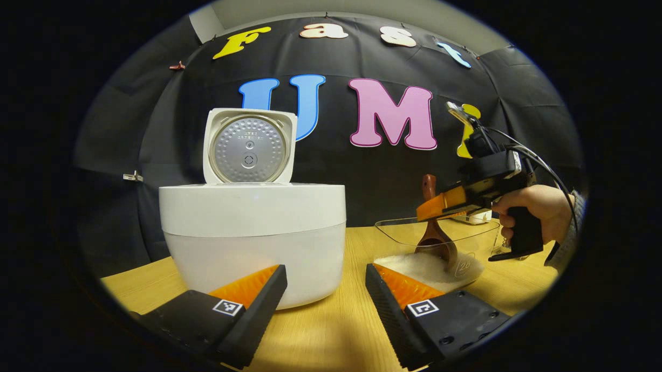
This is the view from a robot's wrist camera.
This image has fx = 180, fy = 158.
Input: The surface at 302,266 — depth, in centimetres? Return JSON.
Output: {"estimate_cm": 16.0}
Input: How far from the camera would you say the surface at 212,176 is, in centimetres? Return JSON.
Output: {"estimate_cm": 33.0}
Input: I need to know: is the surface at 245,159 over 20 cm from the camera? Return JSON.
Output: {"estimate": true}
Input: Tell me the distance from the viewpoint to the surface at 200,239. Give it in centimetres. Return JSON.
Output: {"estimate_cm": 11.0}
